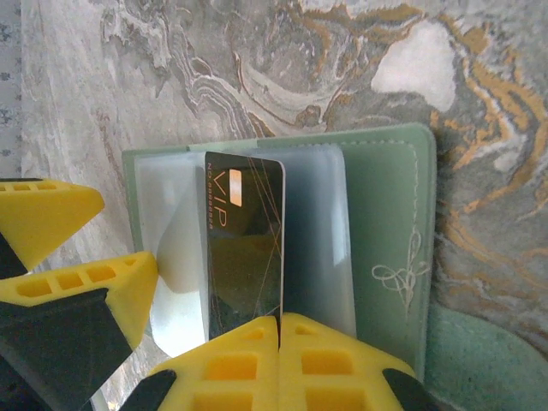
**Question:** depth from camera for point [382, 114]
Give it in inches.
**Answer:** Roughly 3.3 inches.

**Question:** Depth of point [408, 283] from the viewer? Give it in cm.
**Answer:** Roughly 8.1 centimeters.

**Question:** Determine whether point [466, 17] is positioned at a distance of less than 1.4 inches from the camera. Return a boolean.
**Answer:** False

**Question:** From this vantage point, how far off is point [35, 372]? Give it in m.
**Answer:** Roughly 0.116 meters.

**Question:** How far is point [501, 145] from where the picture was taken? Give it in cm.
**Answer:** Roughly 6.7 centimeters.

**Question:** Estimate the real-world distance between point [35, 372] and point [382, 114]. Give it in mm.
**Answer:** Roughly 142 millimeters.

